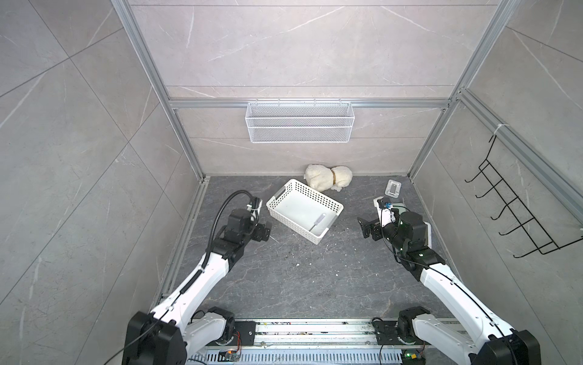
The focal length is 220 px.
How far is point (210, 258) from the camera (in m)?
0.547
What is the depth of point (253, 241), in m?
0.976
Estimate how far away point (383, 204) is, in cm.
68.1
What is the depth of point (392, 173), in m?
1.276
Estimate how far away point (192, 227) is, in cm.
103.6
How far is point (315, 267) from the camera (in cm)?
90.2
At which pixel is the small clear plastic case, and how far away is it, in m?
(393, 186), 1.162 m
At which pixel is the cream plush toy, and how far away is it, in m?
(321, 178), 1.088 m
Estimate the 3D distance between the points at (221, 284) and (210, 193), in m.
0.486
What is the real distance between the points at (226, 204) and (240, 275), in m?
0.426
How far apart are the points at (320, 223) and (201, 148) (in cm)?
70.8
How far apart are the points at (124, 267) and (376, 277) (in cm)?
90.4
